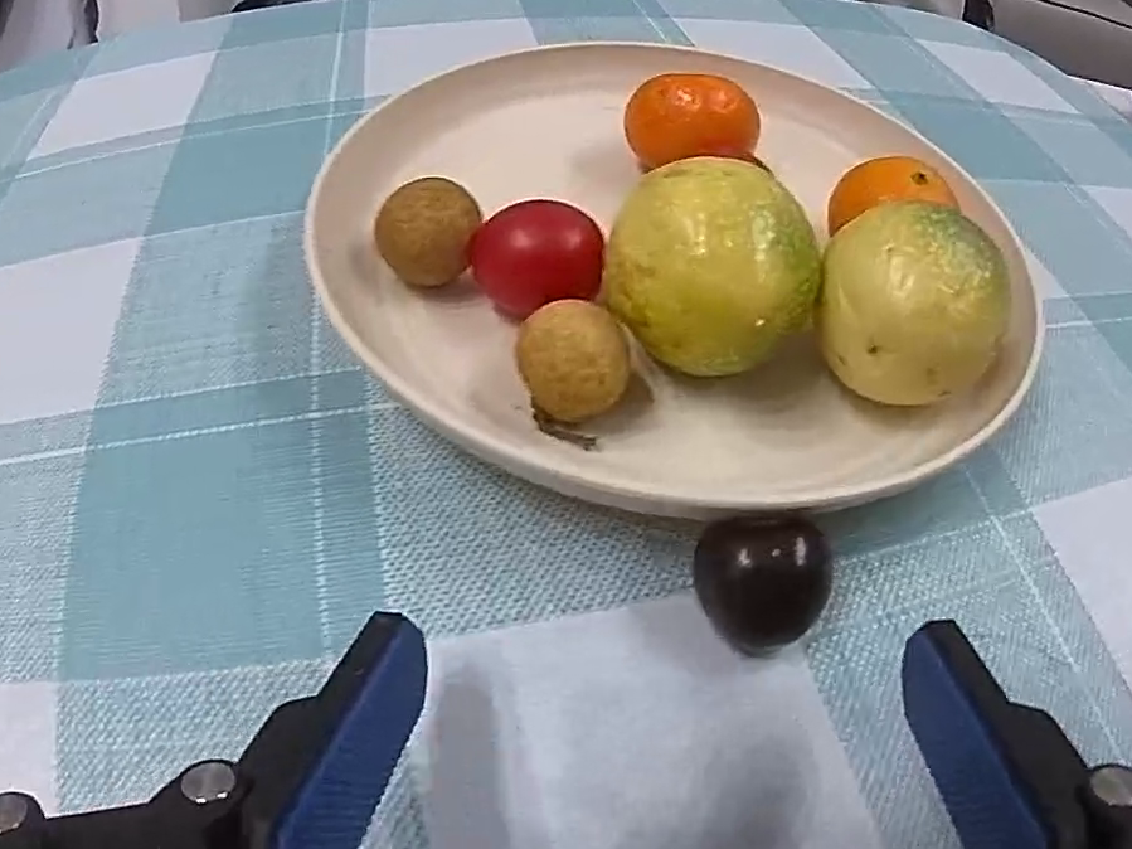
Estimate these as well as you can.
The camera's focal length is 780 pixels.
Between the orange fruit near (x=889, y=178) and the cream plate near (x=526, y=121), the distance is one hundred forty millimetres.
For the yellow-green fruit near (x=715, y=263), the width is fifty-five millimetres.
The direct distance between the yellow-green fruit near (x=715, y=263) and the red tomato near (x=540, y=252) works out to fifty-three millimetres.
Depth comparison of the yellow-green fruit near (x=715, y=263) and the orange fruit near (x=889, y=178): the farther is the orange fruit.
